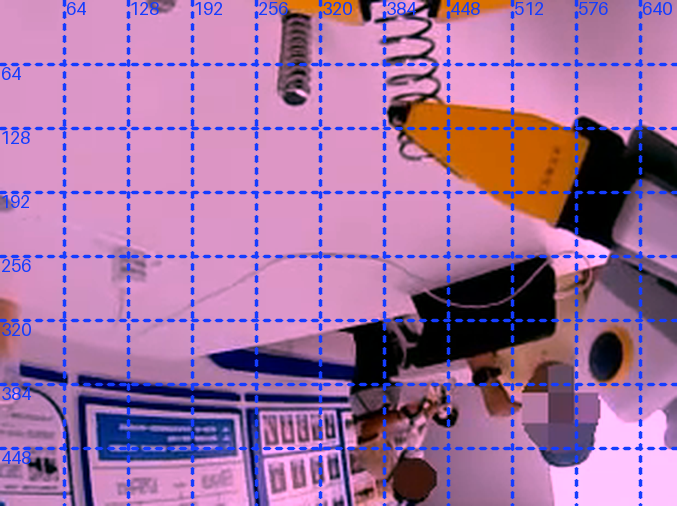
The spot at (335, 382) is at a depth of 156.0 inches.
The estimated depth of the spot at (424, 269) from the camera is 24.5 inches.
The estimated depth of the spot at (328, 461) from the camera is 136.9 inches.
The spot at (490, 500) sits 159.2 inches from the camera.
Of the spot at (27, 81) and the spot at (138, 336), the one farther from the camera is the spot at (138, 336).
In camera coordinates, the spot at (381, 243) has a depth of 20.6 inches.
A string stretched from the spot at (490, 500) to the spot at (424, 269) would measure 176.2 inches.
